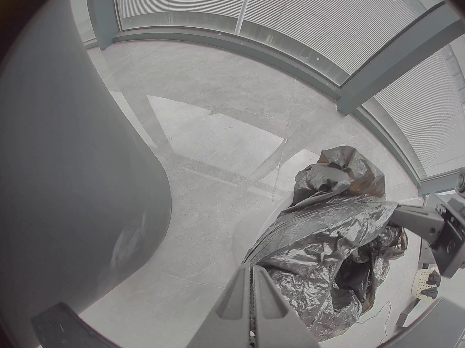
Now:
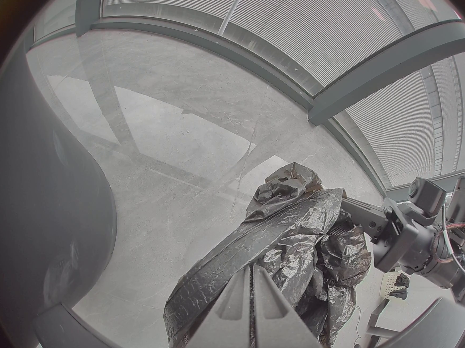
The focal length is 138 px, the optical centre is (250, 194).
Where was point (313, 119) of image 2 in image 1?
[342, 108]
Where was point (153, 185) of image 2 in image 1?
[203, 174]
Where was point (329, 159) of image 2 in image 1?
[361, 148]
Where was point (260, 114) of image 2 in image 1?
[292, 107]
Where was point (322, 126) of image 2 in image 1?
[352, 115]
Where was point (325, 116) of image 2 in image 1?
[354, 105]
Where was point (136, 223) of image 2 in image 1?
[189, 206]
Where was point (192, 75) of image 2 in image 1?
[225, 76]
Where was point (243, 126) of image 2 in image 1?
[278, 119]
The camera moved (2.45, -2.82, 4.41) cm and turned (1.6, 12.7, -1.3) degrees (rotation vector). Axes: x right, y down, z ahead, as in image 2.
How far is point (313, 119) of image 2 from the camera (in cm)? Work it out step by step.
Match in image 1: (342, 108)
Lens distortion: too large to triangulate
Estimated depth ≈ 62.9 cm
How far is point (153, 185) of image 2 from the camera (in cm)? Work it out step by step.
Match in image 1: (203, 174)
Lens distortion: too large to triangulate
Estimated depth ≈ 27.9 cm
